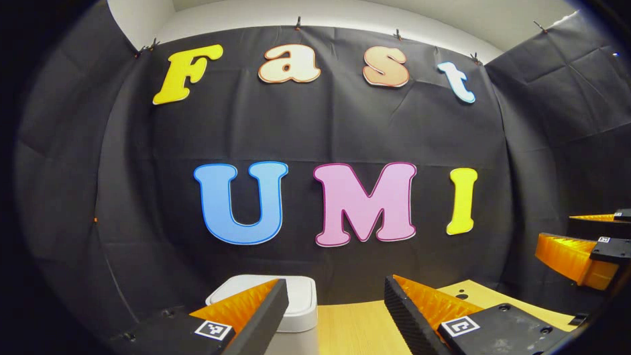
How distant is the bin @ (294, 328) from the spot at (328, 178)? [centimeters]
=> about 51.2 cm
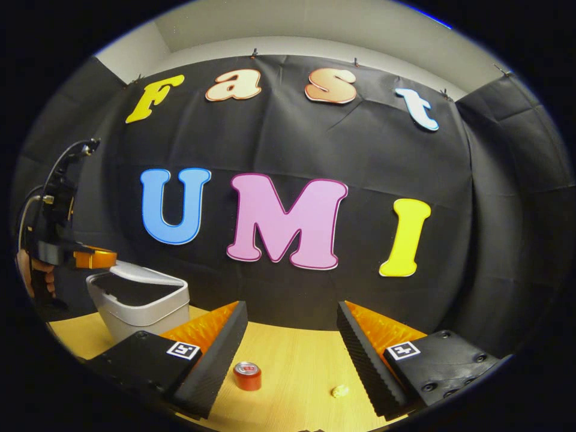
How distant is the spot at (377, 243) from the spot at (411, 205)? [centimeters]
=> about 19.4 cm
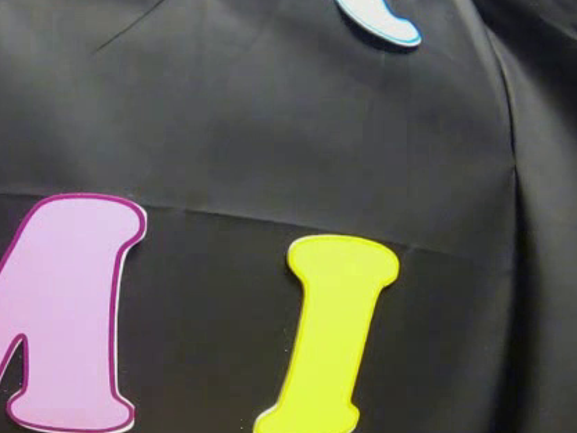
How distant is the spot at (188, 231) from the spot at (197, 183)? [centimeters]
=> about 6.4 cm
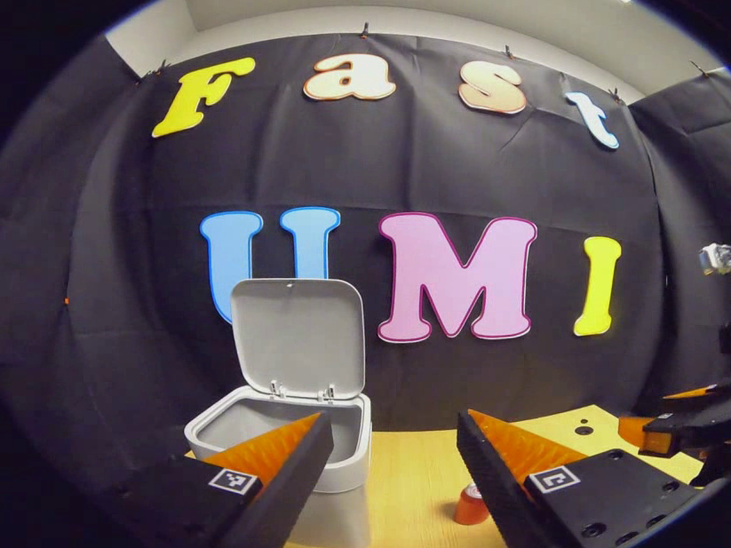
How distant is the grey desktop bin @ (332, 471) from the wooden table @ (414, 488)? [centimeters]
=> about 37.0 cm
